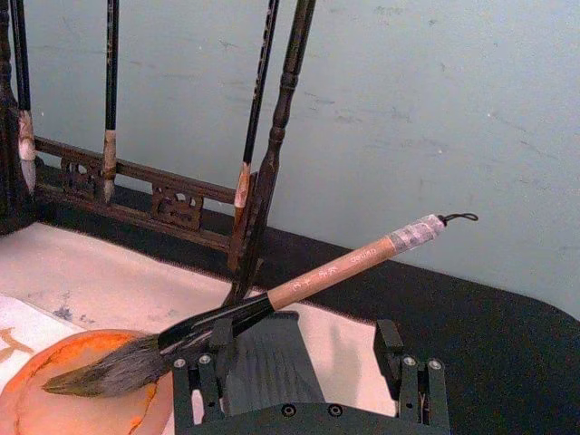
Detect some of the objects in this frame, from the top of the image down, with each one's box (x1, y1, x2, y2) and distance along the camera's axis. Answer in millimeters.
1. dark wooden brush rack: [0, 0, 315, 304], 324 mm
2. large calligraphy brush: [11, 0, 36, 195], 316 mm
3. large calligraphy brush: [234, 0, 279, 232], 290 mm
4. large calligraphy brush: [102, 0, 120, 204], 305 mm
5. large calligraphy brush: [44, 214, 478, 397], 212 mm
6. beige felt mat: [0, 223, 395, 415], 323 mm
7. orange round plate: [0, 330, 172, 435], 199 mm

